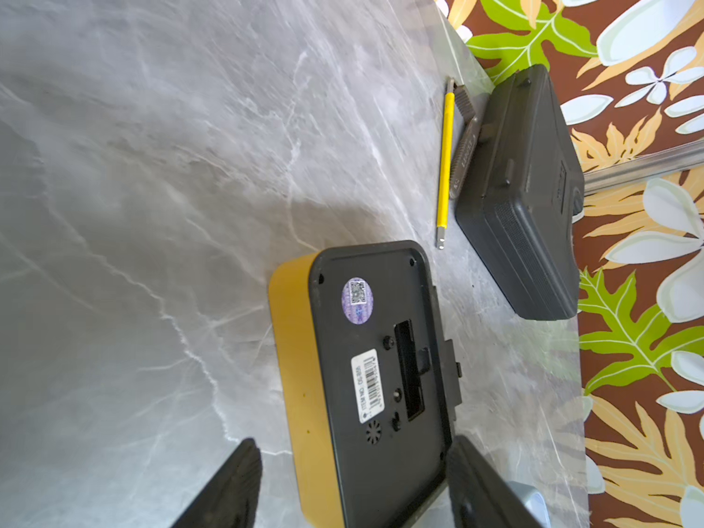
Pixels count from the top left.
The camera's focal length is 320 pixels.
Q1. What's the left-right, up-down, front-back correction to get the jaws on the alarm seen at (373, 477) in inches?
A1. 0.4 inches to the right, 2.8 inches down and 1.6 inches forward.

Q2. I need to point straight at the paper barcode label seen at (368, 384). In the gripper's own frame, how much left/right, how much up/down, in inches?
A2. 0.3 inches to the right and 1.4 inches down.

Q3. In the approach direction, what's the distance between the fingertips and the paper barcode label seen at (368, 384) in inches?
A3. 2.5 inches.

